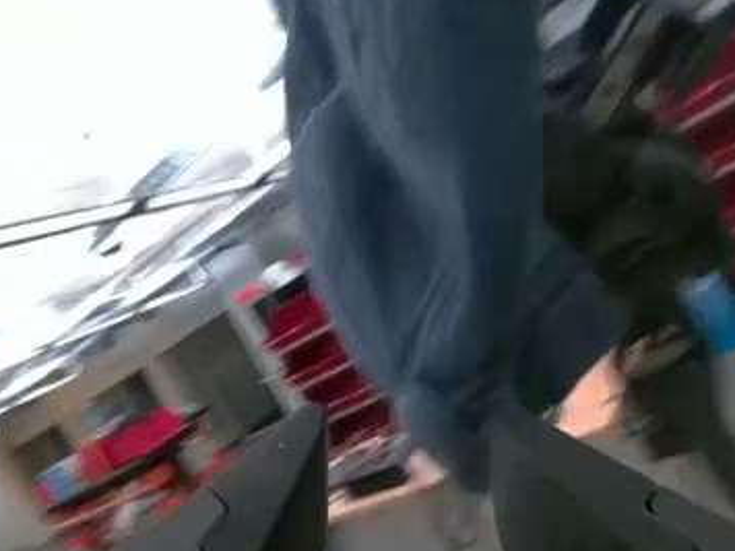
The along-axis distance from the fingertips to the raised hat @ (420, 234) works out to 5.5cm.
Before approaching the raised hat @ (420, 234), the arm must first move 0.6cm to the right and 2.2cm up.
